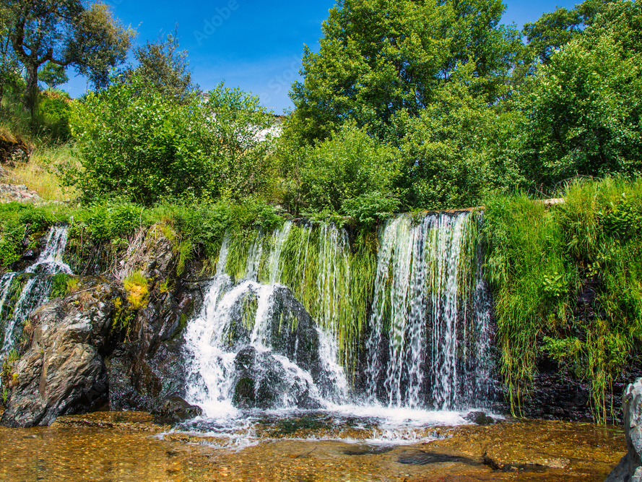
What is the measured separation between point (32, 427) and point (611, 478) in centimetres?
679

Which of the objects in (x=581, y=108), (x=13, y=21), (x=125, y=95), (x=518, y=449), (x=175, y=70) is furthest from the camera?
(x=175, y=70)

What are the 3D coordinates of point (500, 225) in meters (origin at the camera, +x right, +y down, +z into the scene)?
(3.21, -0.27, 7.65)

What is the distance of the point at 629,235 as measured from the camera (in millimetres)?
6947

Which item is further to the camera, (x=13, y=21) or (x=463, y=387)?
(x=13, y=21)

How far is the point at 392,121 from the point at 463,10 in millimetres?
8164

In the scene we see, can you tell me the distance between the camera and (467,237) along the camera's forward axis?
8072 mm

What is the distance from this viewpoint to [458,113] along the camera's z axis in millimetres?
13443

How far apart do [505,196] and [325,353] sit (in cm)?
460

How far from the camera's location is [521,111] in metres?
12.3

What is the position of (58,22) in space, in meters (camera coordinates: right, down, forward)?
(-12.60, -10.45, 19.82)

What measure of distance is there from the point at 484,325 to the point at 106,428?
6.27 meters

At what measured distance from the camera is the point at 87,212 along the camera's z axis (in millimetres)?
10475

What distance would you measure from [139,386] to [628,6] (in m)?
18.6

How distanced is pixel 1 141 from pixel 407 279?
57.4 ft

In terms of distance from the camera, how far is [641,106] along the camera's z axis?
32.8 ft

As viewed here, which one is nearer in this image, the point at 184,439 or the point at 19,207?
the point at 184,439

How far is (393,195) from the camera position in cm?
1190

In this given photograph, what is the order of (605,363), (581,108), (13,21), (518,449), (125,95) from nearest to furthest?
(518,449) < (605,363) < (581,108) < (125,95) < (13,21)

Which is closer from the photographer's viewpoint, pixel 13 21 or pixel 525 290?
pixel 525 290

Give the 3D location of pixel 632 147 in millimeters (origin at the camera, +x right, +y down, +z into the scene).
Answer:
(7118, -2133, 9850)

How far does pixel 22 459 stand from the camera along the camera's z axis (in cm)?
455

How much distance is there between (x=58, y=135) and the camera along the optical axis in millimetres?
20417
